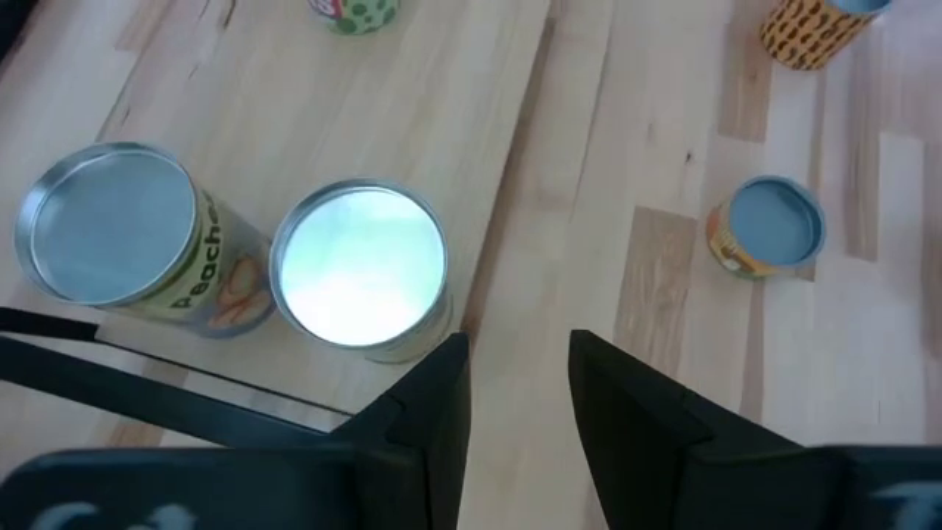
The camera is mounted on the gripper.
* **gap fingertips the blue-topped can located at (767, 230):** 280 millimetres.
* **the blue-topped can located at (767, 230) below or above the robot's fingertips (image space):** Above.
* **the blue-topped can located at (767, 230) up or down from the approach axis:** Down.
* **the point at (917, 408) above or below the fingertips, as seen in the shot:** Below.
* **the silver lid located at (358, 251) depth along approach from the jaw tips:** 80 millimetres.
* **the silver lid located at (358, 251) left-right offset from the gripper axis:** Left 56 millimetres.
